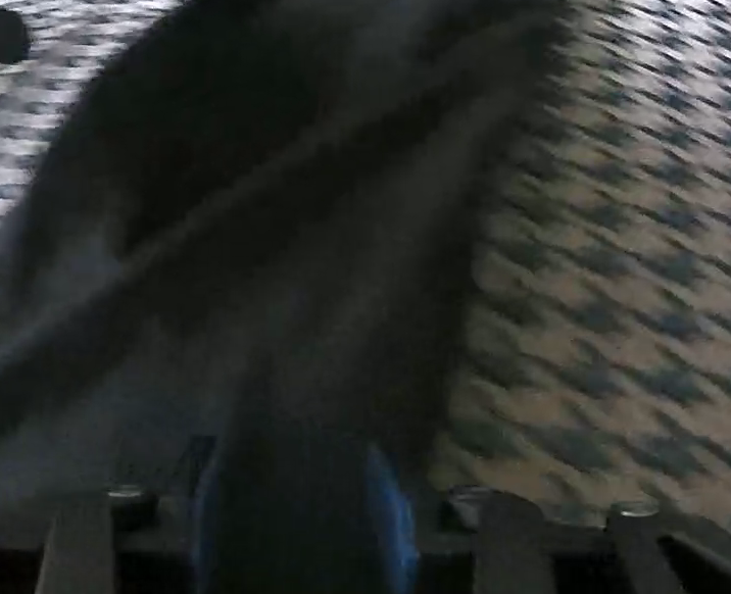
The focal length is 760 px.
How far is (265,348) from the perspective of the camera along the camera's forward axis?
225 mm

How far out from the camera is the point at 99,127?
28.6cm

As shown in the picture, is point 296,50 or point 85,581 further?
point 296,50

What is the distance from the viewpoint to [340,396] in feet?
0.68

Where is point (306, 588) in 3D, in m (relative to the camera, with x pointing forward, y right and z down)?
(0.172, -0.013, 0.069)

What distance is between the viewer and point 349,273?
23.7 cm

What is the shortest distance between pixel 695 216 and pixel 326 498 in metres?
0.15

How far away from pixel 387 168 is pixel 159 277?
8.7 centimetres

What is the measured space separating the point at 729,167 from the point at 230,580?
0.21 meters

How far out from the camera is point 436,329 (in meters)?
0.22

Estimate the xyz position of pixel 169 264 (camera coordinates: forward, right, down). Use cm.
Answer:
(24.4, -6.4, -1.0)

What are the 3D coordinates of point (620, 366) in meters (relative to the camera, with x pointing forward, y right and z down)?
(0.201, 0.070, 0.019)

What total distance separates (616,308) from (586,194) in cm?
5.0

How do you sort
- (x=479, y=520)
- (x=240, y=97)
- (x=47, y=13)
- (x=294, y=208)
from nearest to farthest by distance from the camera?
(x=479, y=520) < (x=294, y=208) < (x=240, y=97) < (x=47, y=13)

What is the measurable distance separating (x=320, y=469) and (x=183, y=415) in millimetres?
47

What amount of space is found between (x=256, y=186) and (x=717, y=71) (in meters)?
0.19

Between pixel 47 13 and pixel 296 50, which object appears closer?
pixel 296 50

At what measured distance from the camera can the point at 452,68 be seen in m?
0.30

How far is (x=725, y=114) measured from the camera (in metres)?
0.26

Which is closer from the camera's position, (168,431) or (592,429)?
(592,429)

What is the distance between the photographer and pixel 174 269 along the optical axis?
243 millimetres

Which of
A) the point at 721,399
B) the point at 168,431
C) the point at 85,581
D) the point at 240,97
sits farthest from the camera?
the point at 240,97

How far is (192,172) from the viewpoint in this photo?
273 mm
